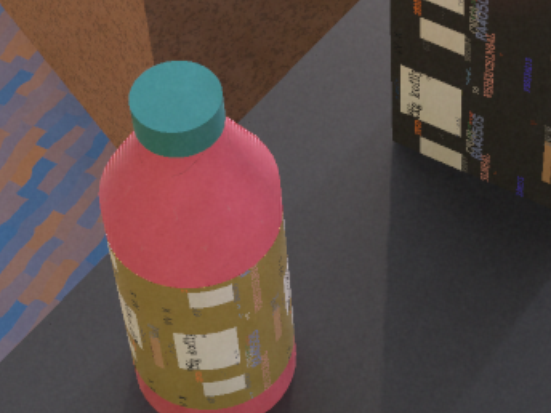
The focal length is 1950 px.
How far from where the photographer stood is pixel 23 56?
1254mm

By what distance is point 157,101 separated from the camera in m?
0.627

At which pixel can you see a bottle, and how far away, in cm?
(199, 253), 64.8 cm

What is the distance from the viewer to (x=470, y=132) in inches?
30.66

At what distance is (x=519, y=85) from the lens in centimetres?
73.9

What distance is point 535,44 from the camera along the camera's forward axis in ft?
2.346

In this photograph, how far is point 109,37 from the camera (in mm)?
1095

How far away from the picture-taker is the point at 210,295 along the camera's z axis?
0.666m

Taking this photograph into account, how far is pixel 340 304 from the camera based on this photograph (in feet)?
2.519
